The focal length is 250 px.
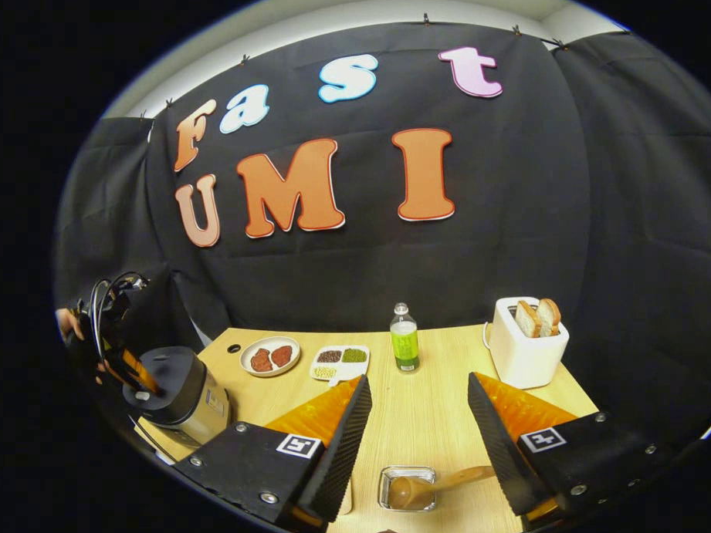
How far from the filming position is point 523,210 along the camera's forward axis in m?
0.631

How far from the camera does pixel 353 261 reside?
2.700 ft

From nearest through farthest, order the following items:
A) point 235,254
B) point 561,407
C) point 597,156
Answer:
point 561,407, point 597,156, point 235,254

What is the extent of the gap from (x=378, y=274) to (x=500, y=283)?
0.423 m

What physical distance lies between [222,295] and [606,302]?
60.23 inches

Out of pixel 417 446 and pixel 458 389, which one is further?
pixel 458 389

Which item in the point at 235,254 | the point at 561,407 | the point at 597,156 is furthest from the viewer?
the point at 235,254

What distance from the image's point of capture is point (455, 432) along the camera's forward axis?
0.354 metres

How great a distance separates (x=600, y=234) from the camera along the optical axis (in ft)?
1.670

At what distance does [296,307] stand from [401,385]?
549 mm

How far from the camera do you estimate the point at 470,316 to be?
0.808m

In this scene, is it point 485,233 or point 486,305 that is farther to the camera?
point 486,305

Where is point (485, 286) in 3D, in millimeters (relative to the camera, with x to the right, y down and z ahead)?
(439, 79, 753)

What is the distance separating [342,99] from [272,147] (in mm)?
294

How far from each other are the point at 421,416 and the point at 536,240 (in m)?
0.697

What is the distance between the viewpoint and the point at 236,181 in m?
0.806

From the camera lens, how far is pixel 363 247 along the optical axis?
0.796 meters

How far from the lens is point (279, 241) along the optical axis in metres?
0.852

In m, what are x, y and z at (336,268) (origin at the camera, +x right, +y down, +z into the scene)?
(-0.064, 0.009, 0.844)

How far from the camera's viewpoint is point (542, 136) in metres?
0.520

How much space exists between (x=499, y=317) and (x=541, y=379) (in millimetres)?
205

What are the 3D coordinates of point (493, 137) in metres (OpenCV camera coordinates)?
(0.393, -0.458, 0.573)

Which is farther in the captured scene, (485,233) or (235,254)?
(235,254)
